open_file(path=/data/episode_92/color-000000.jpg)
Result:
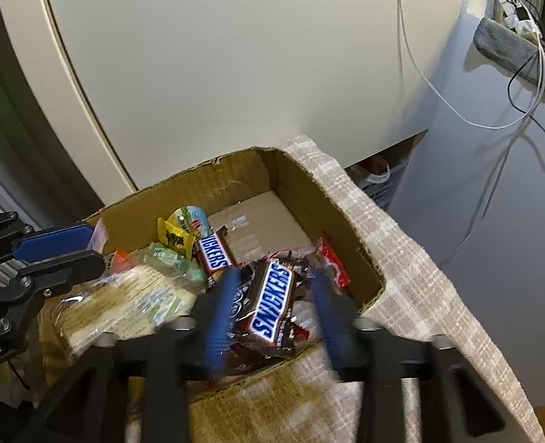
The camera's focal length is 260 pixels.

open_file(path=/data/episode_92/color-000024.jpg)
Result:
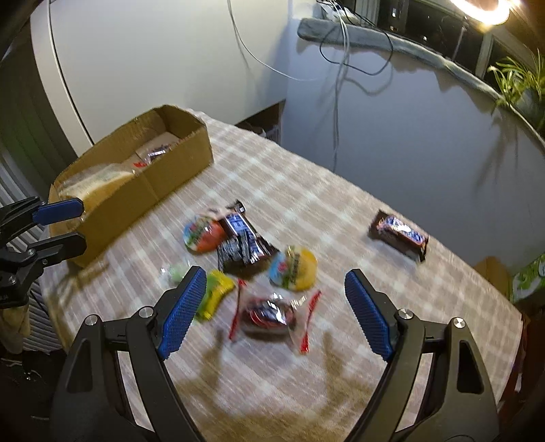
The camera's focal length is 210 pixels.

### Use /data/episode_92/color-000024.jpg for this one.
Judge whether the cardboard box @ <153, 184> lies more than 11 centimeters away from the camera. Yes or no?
Yes

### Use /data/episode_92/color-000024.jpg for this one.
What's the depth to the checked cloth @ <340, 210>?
Approx. 24.8 centimeters

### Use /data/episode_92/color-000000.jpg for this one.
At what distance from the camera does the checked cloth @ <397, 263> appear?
Approx. 22.8 centimeters

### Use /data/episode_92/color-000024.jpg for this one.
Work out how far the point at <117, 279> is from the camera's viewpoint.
Approx. 18.8 centimeters

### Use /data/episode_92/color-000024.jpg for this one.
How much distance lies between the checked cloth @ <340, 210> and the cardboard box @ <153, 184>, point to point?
Approx. 23.4 centimeters

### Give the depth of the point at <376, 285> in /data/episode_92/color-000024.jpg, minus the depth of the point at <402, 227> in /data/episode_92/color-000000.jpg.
-62.5 centimeters

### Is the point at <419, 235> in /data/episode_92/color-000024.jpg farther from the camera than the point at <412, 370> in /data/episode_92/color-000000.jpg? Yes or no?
Yes

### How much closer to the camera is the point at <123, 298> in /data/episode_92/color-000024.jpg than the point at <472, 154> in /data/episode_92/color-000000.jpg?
28.6 centimeters

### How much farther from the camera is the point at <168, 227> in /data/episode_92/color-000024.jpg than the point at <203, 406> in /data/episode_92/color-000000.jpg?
6.6 centimeters

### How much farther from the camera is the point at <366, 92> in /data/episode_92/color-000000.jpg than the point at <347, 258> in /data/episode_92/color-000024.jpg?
14.6 centimeters

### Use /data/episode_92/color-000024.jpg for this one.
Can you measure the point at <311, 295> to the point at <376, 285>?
Approx. 7.1 centimeters

